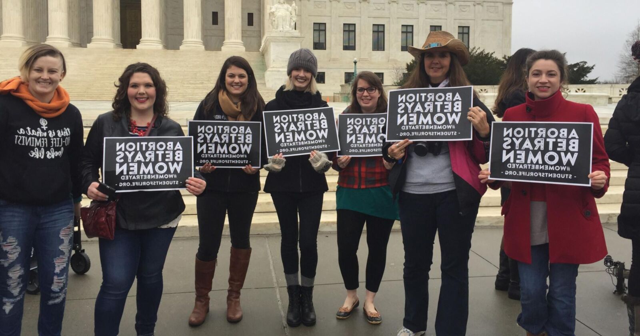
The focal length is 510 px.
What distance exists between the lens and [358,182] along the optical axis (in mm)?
4621

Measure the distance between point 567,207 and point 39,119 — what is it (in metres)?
3.62

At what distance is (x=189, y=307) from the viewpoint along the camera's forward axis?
196 inches

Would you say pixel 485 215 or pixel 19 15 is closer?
pixel 485 215

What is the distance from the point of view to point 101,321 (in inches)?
140

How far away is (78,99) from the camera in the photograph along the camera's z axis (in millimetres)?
24047

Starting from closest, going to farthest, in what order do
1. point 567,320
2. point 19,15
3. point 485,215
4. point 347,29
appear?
point 567,320 → point 485,215 → point 19,15 → point 347,29

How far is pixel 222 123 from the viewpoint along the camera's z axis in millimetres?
4441

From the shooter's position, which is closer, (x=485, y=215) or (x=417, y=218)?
(x=417, y=218)

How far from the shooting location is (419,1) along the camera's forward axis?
5222cm

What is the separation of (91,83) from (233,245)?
2505 centimetres

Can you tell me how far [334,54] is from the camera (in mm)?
50969

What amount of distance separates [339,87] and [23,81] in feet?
152

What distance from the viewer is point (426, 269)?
158 inches

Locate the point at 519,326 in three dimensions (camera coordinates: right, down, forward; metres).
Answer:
(1.81, 1.44, 4.60)

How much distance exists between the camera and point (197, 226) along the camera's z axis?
7.30 metres

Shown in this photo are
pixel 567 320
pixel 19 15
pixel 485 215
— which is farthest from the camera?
pixel 19 15

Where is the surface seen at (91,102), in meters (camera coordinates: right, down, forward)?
(-9.69, -2.78, 21.56)

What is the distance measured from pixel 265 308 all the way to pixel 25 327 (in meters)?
2.11

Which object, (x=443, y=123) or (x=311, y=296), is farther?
(x=311, y=296)

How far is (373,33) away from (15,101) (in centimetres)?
5088

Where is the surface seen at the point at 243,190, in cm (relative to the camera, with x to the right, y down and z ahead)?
(-68, 20, 450)

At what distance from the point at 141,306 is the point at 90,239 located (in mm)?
3674
